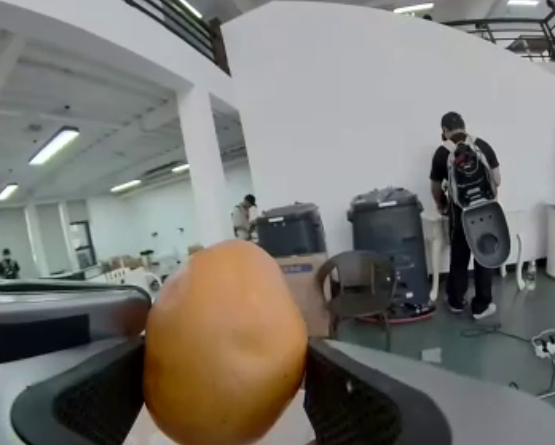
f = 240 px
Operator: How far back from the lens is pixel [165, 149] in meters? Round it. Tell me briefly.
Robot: Close to 3.9 metres.
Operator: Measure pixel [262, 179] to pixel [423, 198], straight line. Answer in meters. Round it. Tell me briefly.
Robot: Just about 1.6 metres.
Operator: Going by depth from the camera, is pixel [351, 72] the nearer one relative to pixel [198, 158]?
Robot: No.
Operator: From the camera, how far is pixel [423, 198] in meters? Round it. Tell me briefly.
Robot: It's about 2.3 metres away.
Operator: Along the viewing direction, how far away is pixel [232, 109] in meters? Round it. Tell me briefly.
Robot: Roughly 2.6 metres from the viewpoint.
